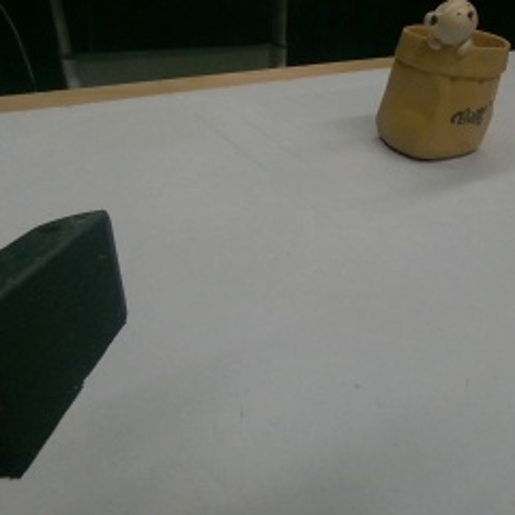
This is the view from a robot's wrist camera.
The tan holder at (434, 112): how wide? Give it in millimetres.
77 mm
